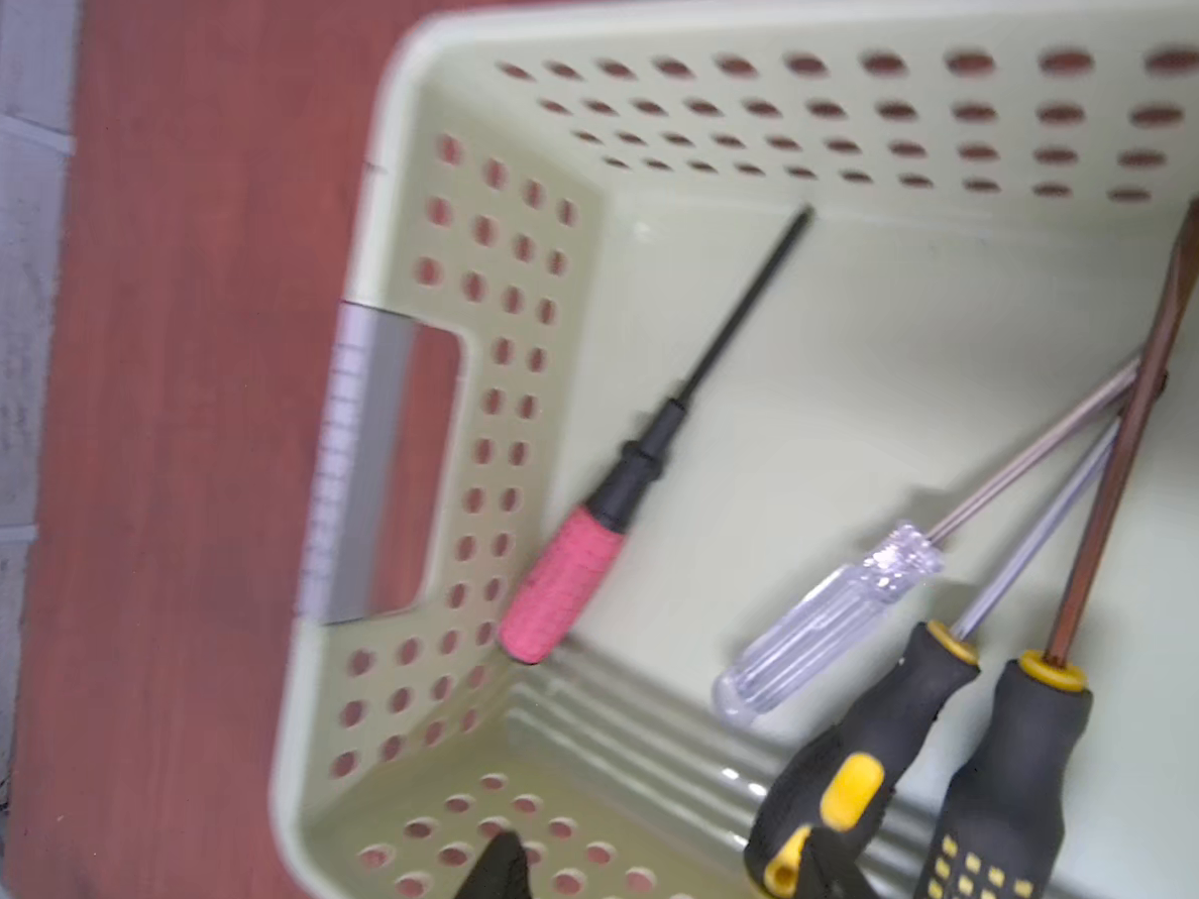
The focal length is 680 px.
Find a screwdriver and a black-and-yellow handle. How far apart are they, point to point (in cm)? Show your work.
Screwdriver: pixel (570, 569), depth ≈ 21.7 cm
Black-and-yellow handle: pixel (833, 788), depth ≈ 17.3 cm
Difference in the image plane ≈ 8.7 cm
Depth difference = 21.7 - 17.3 = 4.4 cm
Total distance = √(difference in the image plane² + depth difference²) = √(8.7² + 4.4²) = 9.7 cm
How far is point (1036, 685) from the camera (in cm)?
15.3
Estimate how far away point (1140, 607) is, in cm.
16.1
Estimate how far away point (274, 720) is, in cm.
32.4
